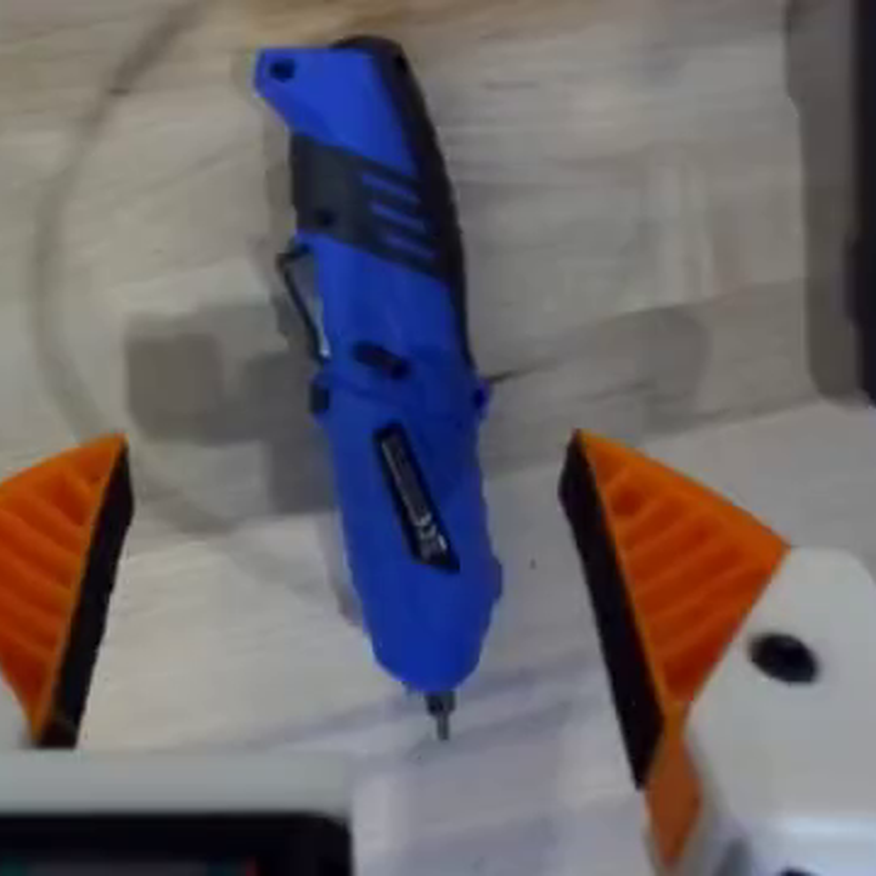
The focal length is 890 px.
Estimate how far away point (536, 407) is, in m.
0.310
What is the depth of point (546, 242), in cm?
29.6
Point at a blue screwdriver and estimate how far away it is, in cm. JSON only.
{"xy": [368, 264], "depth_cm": 25.6}
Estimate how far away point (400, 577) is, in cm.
27.7
